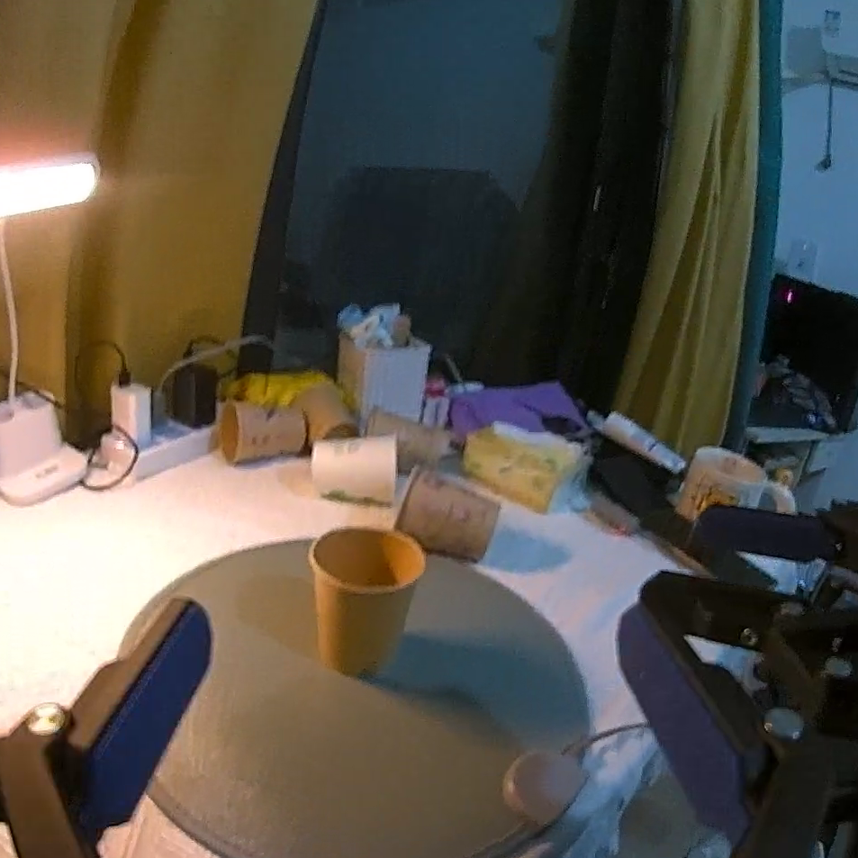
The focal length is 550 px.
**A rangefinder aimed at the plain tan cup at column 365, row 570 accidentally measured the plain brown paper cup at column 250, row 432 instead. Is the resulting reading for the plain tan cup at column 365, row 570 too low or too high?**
Too high

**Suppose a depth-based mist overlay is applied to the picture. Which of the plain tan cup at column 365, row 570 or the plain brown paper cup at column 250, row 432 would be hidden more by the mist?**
The plain brown paper cup

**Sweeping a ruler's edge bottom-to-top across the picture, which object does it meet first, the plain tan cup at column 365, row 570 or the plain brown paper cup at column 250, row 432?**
The plain tan cup

